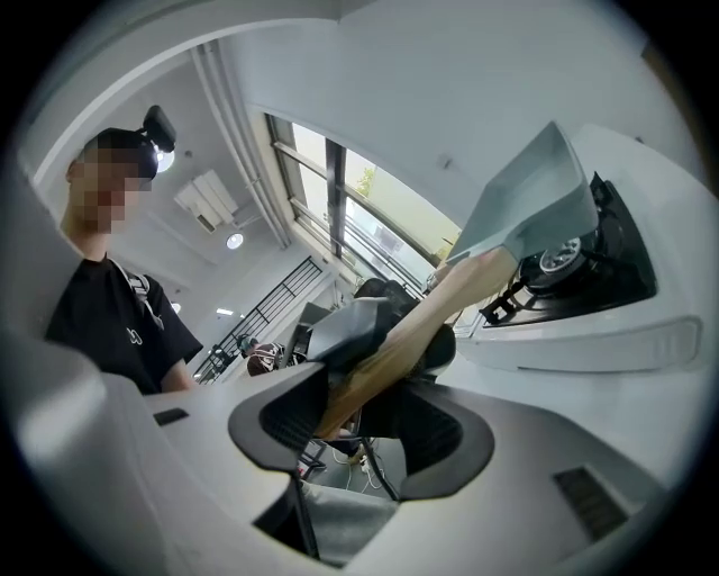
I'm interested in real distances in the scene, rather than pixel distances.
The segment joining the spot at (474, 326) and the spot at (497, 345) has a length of 0.05 m.
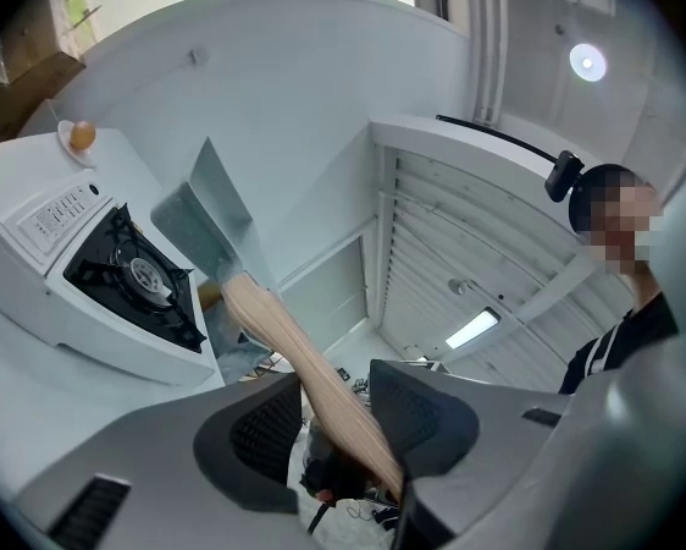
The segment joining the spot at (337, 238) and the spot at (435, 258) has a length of 1.28 m.
